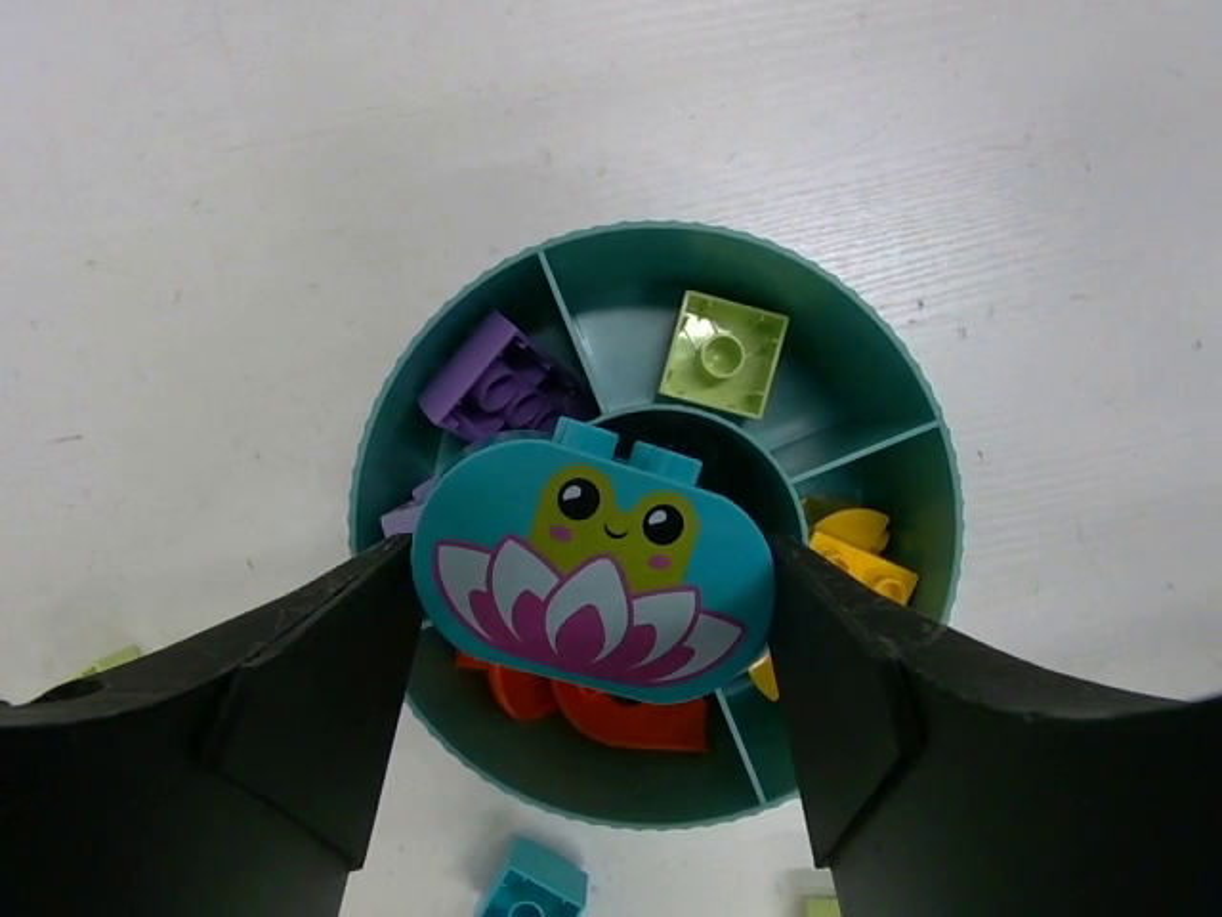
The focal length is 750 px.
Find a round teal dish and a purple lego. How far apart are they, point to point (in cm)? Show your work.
Round teal dish: at (596, 325), depth ≈ 24.7 cm
Purple lego: at (499, 386), depth ≈ 20.4 cm
Difference in the image plane ≈ 3.6 cm
Depth difference = 24.7 − 20.4 = 4.3 cm
Total distance = √(difference in the image plane² + depth difference²) = √(3.6² + 4.3²) = 5.6 cm
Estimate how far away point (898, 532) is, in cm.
20.4
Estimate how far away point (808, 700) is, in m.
0.113
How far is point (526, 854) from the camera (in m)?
0.273
